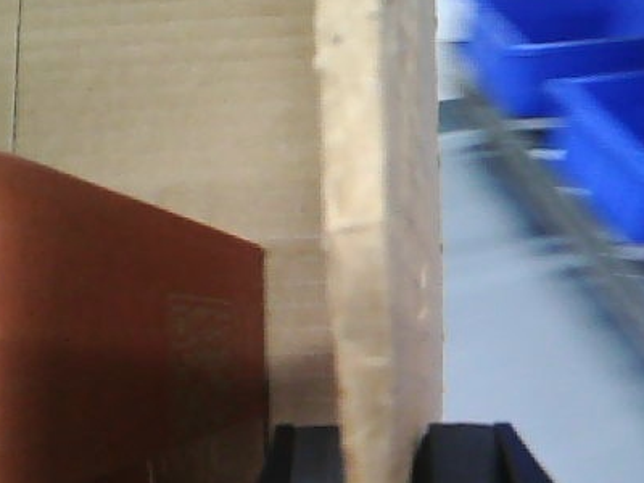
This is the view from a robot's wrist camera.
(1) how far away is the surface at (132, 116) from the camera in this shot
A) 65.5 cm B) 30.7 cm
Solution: B)
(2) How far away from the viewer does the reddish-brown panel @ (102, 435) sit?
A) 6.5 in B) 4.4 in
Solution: A)
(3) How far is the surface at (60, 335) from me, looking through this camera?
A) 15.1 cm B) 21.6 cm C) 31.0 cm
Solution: A)
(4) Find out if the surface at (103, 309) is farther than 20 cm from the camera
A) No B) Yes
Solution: A)
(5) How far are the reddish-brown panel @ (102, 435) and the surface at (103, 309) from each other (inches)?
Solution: 1.0 in
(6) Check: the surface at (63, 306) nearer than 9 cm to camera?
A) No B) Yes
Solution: A)
